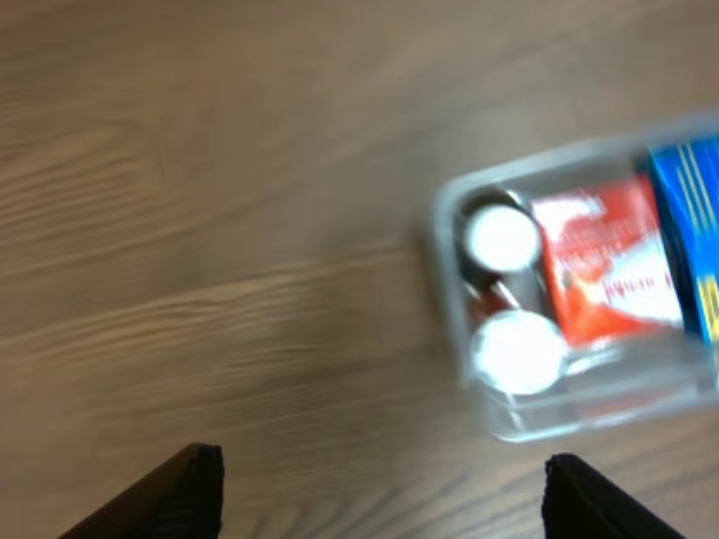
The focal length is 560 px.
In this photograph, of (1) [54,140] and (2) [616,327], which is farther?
(1) [54,140]

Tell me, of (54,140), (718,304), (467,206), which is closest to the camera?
(467,206)

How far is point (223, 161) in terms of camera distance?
0.38 meters

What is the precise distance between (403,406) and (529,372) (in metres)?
0.16

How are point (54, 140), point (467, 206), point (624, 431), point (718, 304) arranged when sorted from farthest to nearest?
point (54, 140) > point (624, 431) > point (718, 304) > point (467, 206)

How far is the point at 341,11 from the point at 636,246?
23.4 cm

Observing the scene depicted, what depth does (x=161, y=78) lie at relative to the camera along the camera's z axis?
378 mm

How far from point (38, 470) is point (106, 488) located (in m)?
0.05

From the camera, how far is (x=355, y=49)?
363 millimetres

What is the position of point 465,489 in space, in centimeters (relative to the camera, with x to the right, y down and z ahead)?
(7.2, 14.8, 37.2)

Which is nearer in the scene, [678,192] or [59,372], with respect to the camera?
[678,192]

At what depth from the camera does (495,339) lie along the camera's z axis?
0.22m

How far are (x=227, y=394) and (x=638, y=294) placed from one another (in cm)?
27.0

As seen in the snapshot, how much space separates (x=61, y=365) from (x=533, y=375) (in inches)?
12.93

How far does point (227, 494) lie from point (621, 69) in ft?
1.26

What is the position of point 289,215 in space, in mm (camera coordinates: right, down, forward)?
(-46, -36, 374)

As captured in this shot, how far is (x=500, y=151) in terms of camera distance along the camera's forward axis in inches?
14.06

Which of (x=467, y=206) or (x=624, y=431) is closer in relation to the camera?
(x=467, y=206)

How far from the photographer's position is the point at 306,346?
1.238 ft

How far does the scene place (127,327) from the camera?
39.0 centimetres

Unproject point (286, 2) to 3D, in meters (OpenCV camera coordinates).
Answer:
(-0.047, -0.173, 0.367)

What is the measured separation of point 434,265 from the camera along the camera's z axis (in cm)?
36.6

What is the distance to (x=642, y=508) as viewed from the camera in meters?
0.07
